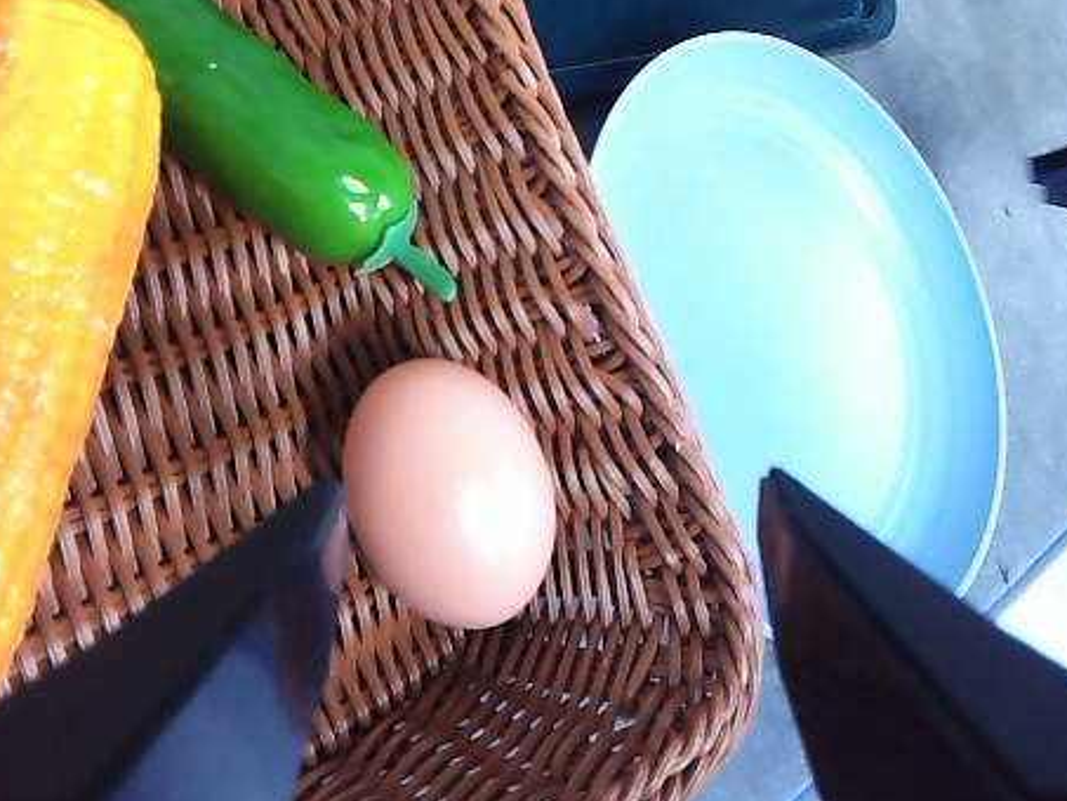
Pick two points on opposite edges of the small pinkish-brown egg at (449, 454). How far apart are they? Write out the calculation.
True size ~ 5.6 cm
Edges: (449, 361), (449, 627)
Size in pixels = 627 - 361 = 266 px
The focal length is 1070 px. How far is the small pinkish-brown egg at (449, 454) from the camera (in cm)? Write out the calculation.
Distance = focal length * true size / size in pixels = 1070 * 5.6 / 266 = 22.5 cm
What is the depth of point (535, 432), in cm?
25.6
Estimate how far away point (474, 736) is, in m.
0.230
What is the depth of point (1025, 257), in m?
0.493
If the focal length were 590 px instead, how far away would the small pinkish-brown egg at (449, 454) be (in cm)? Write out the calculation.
Distance = focal length * true size / size in pixels = 590 * 5.6 / 266 = 12.4 cm
